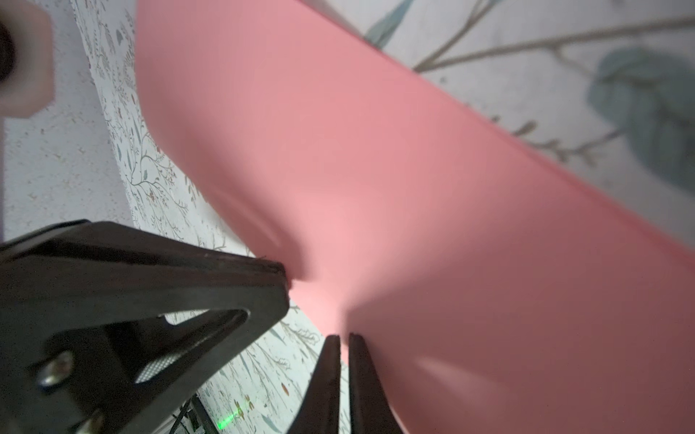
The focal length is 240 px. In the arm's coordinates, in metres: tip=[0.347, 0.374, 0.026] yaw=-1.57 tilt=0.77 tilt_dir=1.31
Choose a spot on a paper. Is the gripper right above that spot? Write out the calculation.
Paper: at (413, 188)
Going straight down, the gripper lands at: (351, 341)
Error right in the image ≈ 0.022 m
Error up in the image ≈ 0.063 m
Image right, in the arm's axes = (cos(yaw), sin(yaw)) = (cos(-1.57), sin(-1.57)) = (0.001, -1.000)
Image up, in the arm's axes = (-sin(yaw), cos(yaw)) = (1.000, 0.001)
Move = error right × image right + error up × image up = 0.022 × (0.001, -1.000) + 0.063 × (1.000, 0.001) = (0.063, -0.022) m
Target = tip + move = (0.347, 0.374) + (0.063, -0.022) = (0.410, 0.352) m
Distance to move = √(0.063² + (-0.022)²) = 0.067 m
Lined up (within 0.02 m)? 0.067 ≥ 0.02, so no
